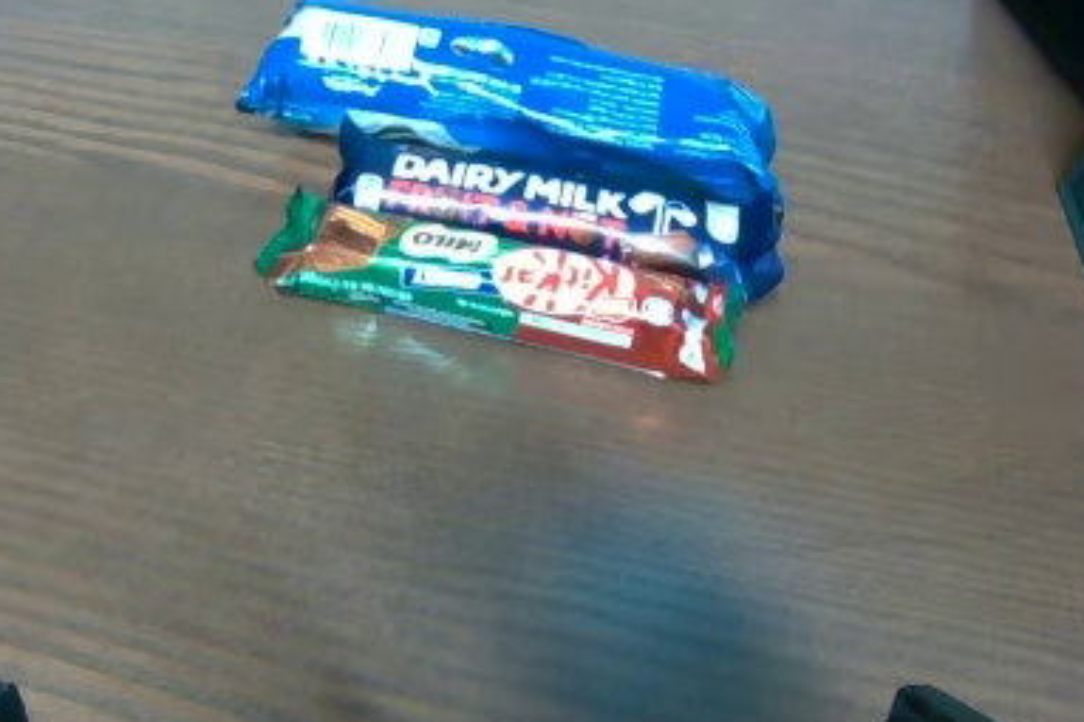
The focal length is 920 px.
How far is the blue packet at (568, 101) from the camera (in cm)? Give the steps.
Physical size ≈ 16.9 cm
Edges: (266, 53), (774, 135)
Size in pixels = √((774 - 266)² + (135 - 53)²) = 515 px
Distance = focal length · physical size / size in pixels = 920 · 16.9 / 515 = 30.2 cm
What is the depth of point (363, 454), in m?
0.25
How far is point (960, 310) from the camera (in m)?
0.29
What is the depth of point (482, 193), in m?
0.28
